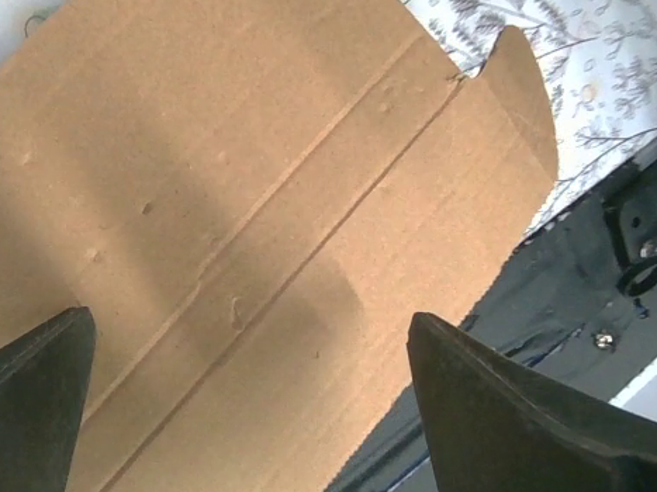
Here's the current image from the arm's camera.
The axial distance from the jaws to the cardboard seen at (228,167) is 38 millimeters.
